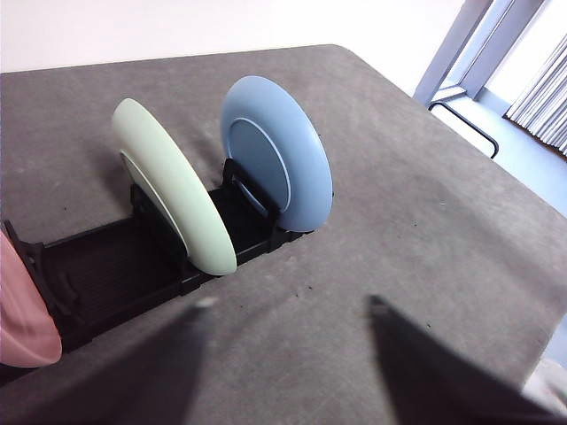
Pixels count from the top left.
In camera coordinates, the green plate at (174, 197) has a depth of 32.5 cm.
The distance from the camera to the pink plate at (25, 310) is 33.2 cm.
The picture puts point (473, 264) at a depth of 64.9 cm.
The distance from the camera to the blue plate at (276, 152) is 41.1 cm.
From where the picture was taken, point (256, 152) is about 45.5 cm away.
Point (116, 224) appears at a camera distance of 46.4 cm.
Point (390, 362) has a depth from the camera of 10.2 cm.
